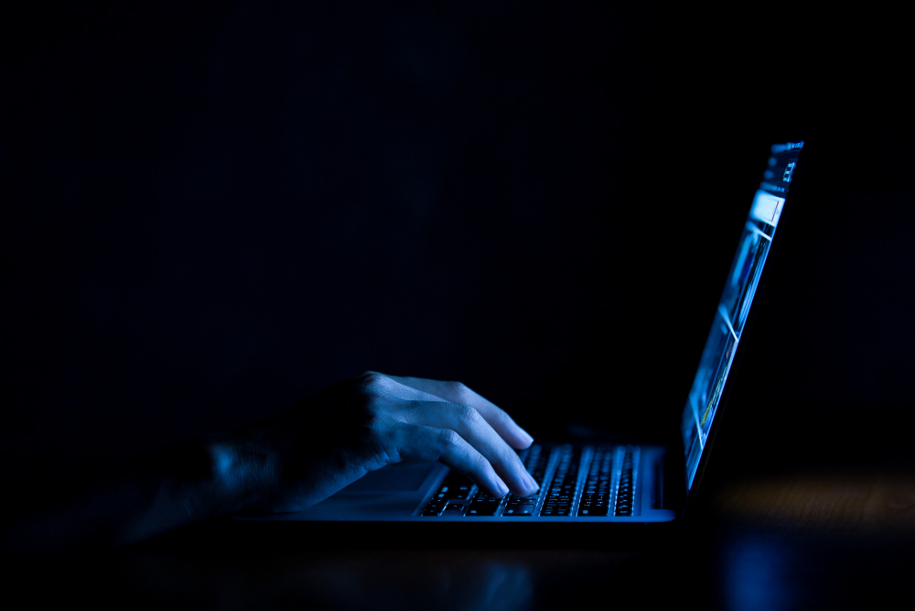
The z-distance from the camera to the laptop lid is 64 centimetres.
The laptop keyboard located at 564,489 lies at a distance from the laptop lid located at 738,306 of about 14 centimetres.
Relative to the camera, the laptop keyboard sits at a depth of 60 centimetres.
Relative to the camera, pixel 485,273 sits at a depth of 86 centimetres.
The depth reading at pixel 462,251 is 87 centimetres.
